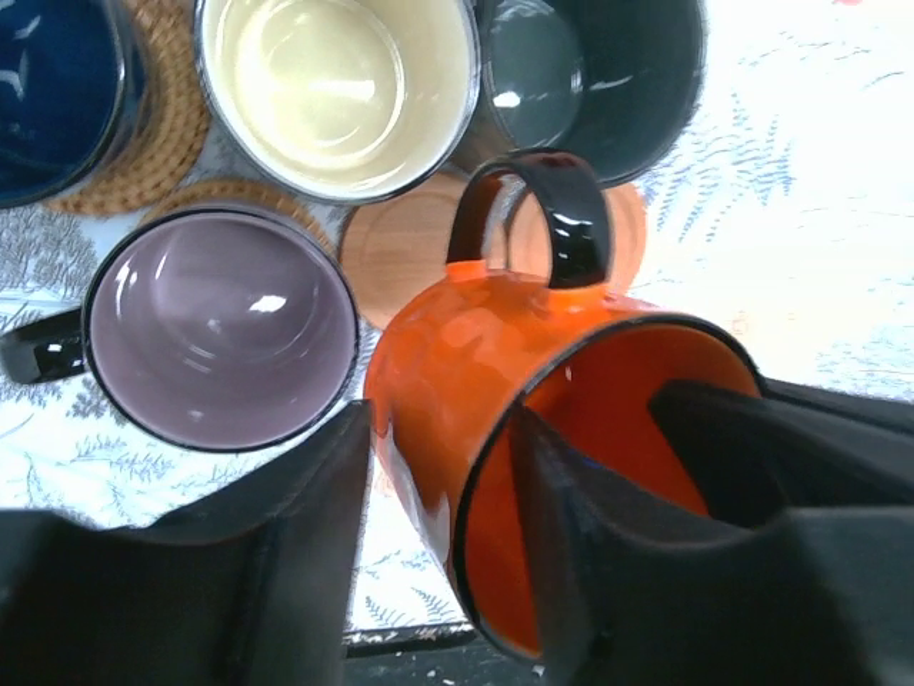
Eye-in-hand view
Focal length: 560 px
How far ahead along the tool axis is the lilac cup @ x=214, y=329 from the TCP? The lilac cup @ x=214, y=329 is 9.6 centimeters ahead.
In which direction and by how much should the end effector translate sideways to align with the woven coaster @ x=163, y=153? 12.3 centimeters to the left, roughly.
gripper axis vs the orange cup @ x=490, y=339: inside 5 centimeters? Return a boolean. true
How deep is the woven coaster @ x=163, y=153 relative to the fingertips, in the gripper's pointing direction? It's 13.9 centimeters.
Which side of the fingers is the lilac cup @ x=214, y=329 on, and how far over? 11.0 centimeters to the left, roughly.
